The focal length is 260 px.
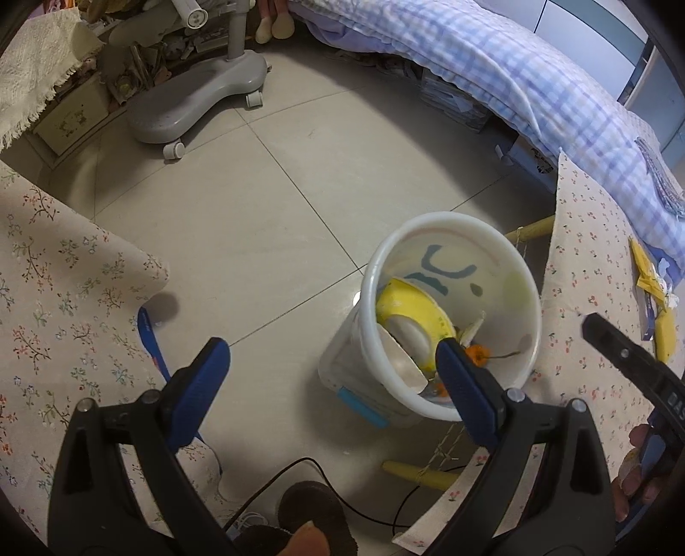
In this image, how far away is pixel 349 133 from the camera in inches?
27.75

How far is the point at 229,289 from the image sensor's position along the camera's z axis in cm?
51.4

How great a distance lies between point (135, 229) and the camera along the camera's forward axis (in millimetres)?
560

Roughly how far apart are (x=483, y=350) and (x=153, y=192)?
83.4 centimetres

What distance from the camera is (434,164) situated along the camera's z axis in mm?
675

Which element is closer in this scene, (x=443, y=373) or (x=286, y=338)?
(x=443, y=373)

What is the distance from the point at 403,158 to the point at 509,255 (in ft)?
1.774

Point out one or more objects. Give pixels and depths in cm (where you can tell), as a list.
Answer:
- bed (492, 64)
- cherry-print desk (591, 274)
- tiled floor (266, 223): 57.6 cm
- yellow packet (651, 282)

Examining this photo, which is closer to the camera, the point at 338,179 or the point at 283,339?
the point at 283,339

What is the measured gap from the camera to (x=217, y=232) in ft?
1.848

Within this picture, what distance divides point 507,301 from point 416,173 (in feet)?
1.671

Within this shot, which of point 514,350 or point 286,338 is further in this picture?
point 286,338

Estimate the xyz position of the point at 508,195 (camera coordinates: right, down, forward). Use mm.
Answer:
(543, -228, 657)

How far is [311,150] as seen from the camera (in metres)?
0.669

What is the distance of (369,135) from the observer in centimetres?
70.6

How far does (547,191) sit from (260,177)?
0.971 metres

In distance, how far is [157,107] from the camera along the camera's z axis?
619 millimetres

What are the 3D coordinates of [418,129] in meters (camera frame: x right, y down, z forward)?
(0.278, -0.453, 0.735)
